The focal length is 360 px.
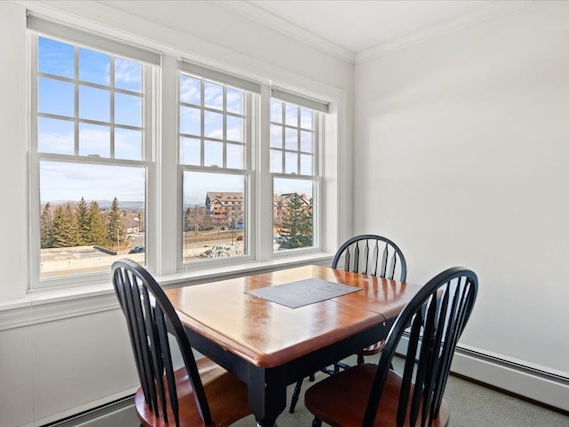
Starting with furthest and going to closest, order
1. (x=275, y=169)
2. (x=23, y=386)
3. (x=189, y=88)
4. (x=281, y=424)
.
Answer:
(x=275, y=169), (x=189, y=88), (x=281, y=424), (x=23, y=386)

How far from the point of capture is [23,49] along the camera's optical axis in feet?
5.72

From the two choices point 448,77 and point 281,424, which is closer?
point 281,424

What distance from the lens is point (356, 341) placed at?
4.60ft

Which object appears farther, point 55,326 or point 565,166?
point 565,166

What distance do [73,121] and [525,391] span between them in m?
3.16

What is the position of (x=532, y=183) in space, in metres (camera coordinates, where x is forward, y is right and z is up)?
(2.32, 1.63, 0.20)

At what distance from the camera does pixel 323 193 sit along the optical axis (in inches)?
133

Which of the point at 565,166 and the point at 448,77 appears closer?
the point at 565,166

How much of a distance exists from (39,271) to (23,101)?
0.84m

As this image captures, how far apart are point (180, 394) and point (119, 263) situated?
1.95ft

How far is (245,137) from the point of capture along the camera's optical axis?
2.76 metres

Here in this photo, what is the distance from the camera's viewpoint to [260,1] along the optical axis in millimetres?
2467

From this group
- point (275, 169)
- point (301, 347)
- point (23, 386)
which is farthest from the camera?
point (275, 169)

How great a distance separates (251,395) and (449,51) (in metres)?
2.78

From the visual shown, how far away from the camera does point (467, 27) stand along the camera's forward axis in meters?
2.62

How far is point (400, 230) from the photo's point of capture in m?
3.04

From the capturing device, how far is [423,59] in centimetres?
289

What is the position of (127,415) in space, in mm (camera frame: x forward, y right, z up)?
(1997, -864, -1113)

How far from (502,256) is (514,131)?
0.86 meters

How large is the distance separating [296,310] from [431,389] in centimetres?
56

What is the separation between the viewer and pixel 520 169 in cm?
237

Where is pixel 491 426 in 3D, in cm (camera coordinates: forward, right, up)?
(201, 117, -121)
